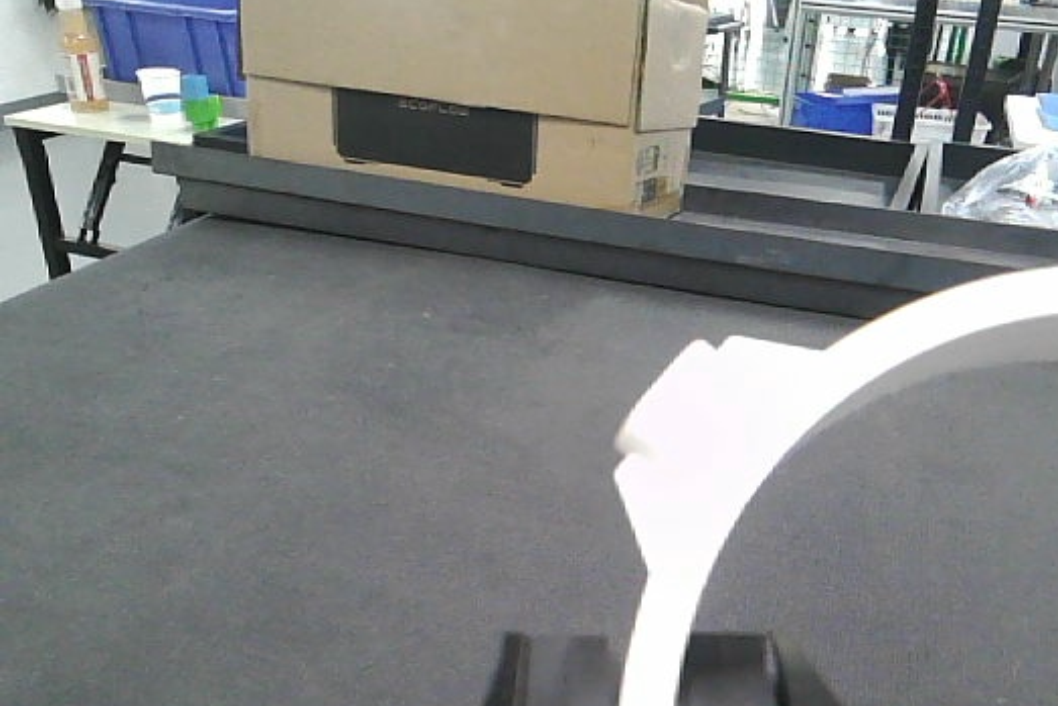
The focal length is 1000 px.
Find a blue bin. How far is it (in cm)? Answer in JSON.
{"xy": [154, 25], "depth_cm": 173.0}
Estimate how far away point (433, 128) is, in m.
1.091
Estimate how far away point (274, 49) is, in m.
1.104
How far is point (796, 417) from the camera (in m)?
0.128
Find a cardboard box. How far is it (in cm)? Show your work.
Position in the image: (522, 90)
Edges: (249, 99), (698, 99)
Apparent span = 698 − 249 = 449 px
Real span ≈ 50.5 cm
Distance from the camera = focal length × real span ÷ apparent span = 1000 × 50.5 ÷ 449 = 112.5 cm
